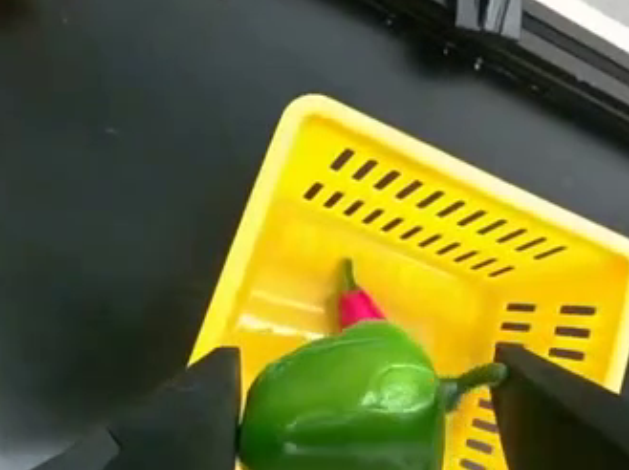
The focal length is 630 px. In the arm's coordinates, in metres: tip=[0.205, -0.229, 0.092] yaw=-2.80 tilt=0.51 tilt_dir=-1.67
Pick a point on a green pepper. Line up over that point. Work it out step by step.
Green pepper: pixel (350, 402)
Where the gripper would land: (383, 380)
Offset right in the picture ≈ -0.007 m
Offset up in the picture ≈ -0.003 m
Picture right, in the arm's axes = (cos(yaw), sin(yaw)) = (cos(-2.80), sin(-2.80)) = (-0.942, -0.335)
Picture up, in the arm's axes = (-sin(yaw), cos(yaw)) = (0.335, -0.942)
Move = offset right * picture right + offset up * picture up = -0.007 * (-0.942, -0.335) + (-0.003) * (0.335, -0.942) = (0.006, 0.005) m
Goal = tip + move = (0.205, -0.229) + (0.006, 0.005) = (0.211, -0.224) m
Length of the move = sqrt(0.006^2 + 0.005^2) = 0.008 m
Lined up before the move (within 0.02 m)? 0.008 < 0.02, so yes
